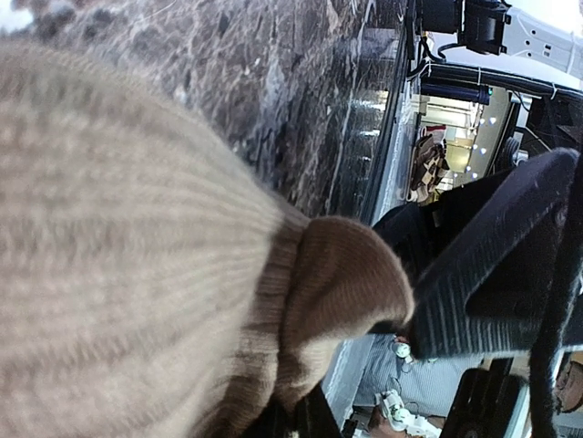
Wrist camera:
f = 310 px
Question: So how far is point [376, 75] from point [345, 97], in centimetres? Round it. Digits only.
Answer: 7

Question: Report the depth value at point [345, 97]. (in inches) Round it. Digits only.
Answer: 5

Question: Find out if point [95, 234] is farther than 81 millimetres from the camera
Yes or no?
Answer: no

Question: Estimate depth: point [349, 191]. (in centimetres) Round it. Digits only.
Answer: 16

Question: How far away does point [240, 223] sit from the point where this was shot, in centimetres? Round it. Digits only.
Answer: 6

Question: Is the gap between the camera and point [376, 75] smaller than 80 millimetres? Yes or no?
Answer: no

